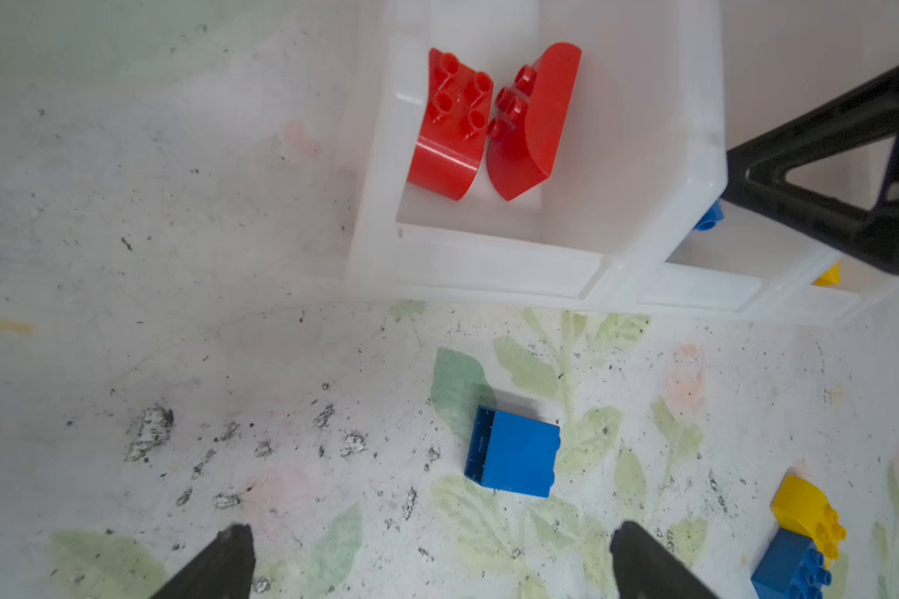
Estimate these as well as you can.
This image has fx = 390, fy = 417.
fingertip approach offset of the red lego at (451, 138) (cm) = 11.6
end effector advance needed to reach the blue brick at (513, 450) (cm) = 6.9
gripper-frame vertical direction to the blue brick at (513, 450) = down
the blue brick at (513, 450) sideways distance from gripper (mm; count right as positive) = +34
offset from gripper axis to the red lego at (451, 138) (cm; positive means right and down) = +0.6, -7.9
